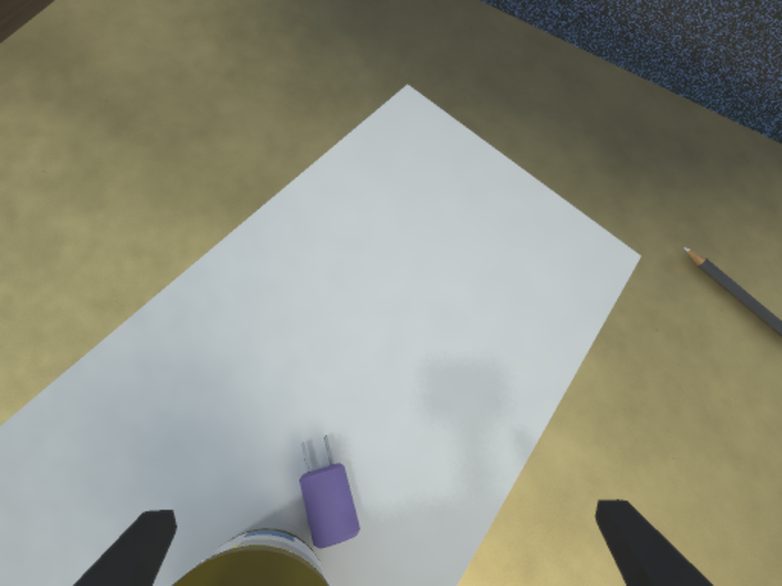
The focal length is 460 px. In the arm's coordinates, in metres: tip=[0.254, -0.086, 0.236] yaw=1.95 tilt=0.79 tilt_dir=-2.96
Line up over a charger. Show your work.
Charger: at (329, 502)
Where the gripper would land, going straight down: (328, 500)
Error right in the picture: about 0.001 m
Error up in the picture: about 0.000 m
Picture right, in the arm's axes = (cos(yaw), sin(yaw)) = (cos(1.95), sin(1.95)) = (-0.370, 0.929)
Picture up, in the arm's axes = (-sin(yaw), cos(yaw)) = (-0.929, -0.370)
Move = error right * picture right + error up * picture up = 0.001 * (-0.370, 0.929) + 0.000 * (-0.929, -0.370) = (0.000, 0.001) m
New position = tip + move = (0.254, -0.086) + (0.000, 0.001) = (0.254, -0.085) m
Length of the move = sqrt(0.000^2 + 0.001^2) = 0.001 m
Lined up before moving (within 0.02 m)? 0.001 < 0.02, so yes
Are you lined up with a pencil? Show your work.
Pencil: at (736, 292)
Where the gripper would land, going straight down: (328, 500)
Error right in the picture: about 0.324 m
Error up in the picture: about 0.144 m
Picture right, in the arm's axes = (cos(yaw), sin(yaw)) = (cos(1.95), sin(1.95)) = (-0.370, 0.929)
Picture up, in the arm's axes = (-sin(yaw), cos(yaw)) = (-0.929, -0.370)
Move = error right * picture right + error up * picture up = 0.324 * (-0.370, 0.929) + 0.144 * (-0.929, -0.370) = (-0.254, 0.248) m
New position = tip + move = (0.254, -0.086) + (-0.254, 0.248) = (0.000, 0.162) m
Length of the move = sqrt((-0.254)^2 + 0.248^2) = 0.355 m
Lined up (within 0.02 m)? 0.355 >= 0.02, so no
